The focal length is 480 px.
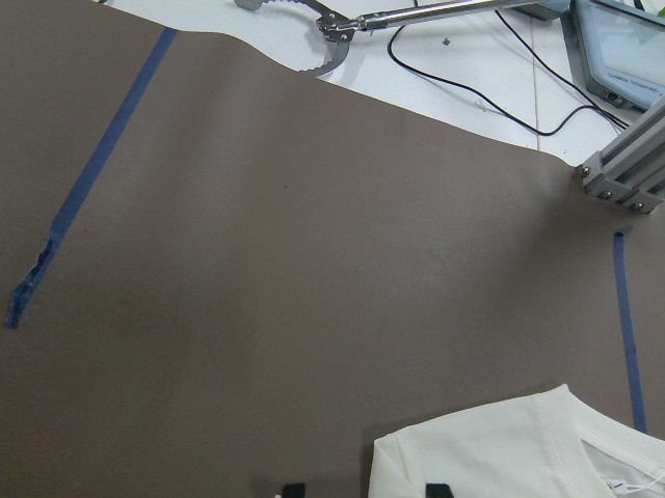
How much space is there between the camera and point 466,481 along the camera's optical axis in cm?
27.8

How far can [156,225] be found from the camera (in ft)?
0.996

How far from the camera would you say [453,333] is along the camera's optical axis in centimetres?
32.5

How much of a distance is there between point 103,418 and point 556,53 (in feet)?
2.510

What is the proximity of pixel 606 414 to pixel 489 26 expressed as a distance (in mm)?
592

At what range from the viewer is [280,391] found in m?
0.277

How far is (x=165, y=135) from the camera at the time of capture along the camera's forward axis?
0.337m

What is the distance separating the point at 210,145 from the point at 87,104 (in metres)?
0.087

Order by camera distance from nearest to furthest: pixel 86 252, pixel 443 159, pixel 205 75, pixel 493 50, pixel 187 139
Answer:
pixel 86 252 → pixel 187 139 → pixel 205 75 → pixel 443 159 → pixel 493 50

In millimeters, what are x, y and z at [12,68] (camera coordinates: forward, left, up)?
(329, 219, 126)

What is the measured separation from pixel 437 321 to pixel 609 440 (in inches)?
5.30

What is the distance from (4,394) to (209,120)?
21.5 cm

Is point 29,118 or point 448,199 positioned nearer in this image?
point 29,118

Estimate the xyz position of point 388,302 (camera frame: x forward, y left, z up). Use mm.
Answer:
(323, -37, -34)

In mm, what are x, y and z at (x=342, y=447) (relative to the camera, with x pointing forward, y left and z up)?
(272, -5, -110)

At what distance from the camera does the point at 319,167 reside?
0.360 metres

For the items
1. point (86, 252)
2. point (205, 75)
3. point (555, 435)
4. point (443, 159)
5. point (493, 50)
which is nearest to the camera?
point (86, 252)

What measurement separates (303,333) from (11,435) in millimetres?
157

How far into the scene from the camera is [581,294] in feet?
1.216

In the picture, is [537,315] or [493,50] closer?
[537,315]

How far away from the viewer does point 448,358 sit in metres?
0.315

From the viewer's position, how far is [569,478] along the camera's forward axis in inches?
11.65

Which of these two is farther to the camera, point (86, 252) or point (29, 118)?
point (29, 118)
